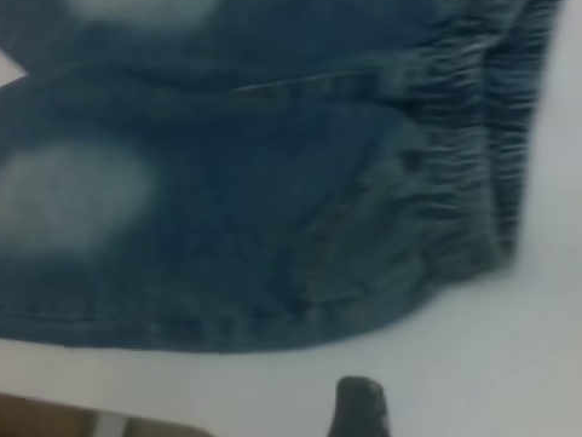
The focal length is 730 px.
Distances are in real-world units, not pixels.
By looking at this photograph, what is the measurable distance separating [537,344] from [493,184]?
3.95 inches

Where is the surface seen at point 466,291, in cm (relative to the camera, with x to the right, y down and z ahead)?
(10.4, 4.3, 43.7)

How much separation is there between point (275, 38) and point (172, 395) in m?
0.273

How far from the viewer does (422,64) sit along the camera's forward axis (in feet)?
1.623

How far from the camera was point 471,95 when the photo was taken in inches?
18.76

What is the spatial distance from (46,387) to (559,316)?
34.9 centimetres

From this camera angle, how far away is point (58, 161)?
1.984ft

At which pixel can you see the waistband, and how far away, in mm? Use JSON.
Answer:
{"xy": [489, 114], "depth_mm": 472}

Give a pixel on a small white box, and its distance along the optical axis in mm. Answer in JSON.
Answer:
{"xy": [104, 436], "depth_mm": 503}

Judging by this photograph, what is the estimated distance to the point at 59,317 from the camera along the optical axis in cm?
54.1

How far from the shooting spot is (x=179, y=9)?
0.632 meters

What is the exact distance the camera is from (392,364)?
437mm

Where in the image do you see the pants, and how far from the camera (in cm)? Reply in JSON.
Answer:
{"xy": [212, 176], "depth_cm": 53.3}

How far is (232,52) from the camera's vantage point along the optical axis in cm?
57.8

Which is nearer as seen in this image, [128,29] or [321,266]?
[321,266]

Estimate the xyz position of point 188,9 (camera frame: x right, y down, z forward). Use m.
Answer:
(-0.087, -0.177, 0.628)

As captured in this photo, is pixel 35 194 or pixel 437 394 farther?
pixel 35 194

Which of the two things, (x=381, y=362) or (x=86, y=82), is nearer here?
(x=381, y=362)

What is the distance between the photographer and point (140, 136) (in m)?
0.578

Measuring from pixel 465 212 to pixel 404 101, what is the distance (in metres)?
0.090
